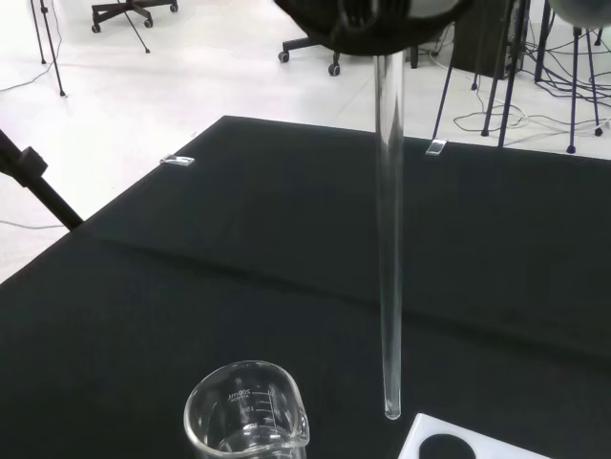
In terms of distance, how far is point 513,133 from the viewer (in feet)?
7.762

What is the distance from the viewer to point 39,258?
2.124 ft

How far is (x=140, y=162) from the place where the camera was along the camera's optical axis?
7.738 feet

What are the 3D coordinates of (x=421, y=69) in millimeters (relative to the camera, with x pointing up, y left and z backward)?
(828, -582, -3011)

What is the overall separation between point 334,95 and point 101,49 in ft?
5.669

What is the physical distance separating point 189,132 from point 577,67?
171.1cm

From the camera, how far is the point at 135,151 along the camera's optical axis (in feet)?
8.017

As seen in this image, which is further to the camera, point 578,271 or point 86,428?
point 578,271

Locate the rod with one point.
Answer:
(388, 239)

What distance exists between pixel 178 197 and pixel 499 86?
2.329 meters

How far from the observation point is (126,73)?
324.7 centimetres

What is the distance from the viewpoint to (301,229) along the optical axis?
646mm

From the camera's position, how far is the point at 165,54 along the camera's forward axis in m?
3.451

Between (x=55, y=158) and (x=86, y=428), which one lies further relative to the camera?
(x=55, y=158)

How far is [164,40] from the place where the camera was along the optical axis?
3.673 meters

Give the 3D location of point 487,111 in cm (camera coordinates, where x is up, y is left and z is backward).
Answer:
(49.5, -74.4, -243.6)

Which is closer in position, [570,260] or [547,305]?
[547,305]

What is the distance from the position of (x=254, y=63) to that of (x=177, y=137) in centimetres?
88.8
